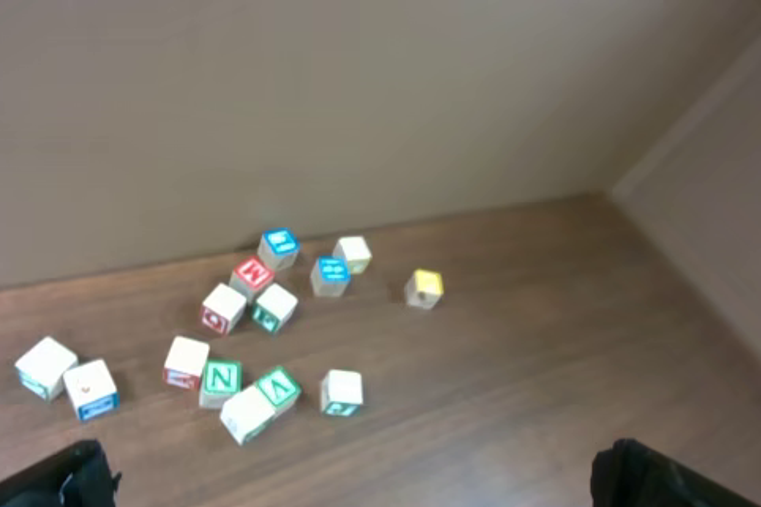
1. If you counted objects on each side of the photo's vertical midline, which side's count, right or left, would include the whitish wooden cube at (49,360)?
Left.
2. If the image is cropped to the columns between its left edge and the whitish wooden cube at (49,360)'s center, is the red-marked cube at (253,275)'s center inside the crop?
No.
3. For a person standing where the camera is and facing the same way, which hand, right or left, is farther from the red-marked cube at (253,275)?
Right.
